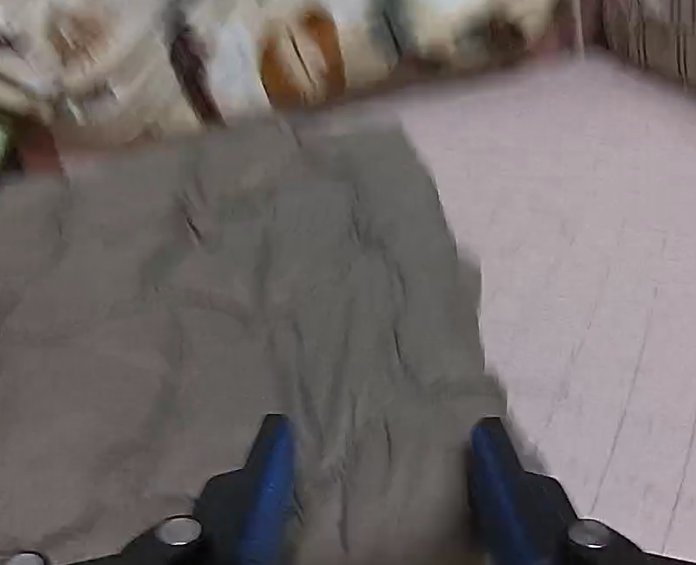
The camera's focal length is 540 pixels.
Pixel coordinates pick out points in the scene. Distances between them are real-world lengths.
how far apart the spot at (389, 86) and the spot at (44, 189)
17.4 inches.
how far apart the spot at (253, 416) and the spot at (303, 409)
0.7 inches.
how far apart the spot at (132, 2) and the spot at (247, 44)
7.8 inches.
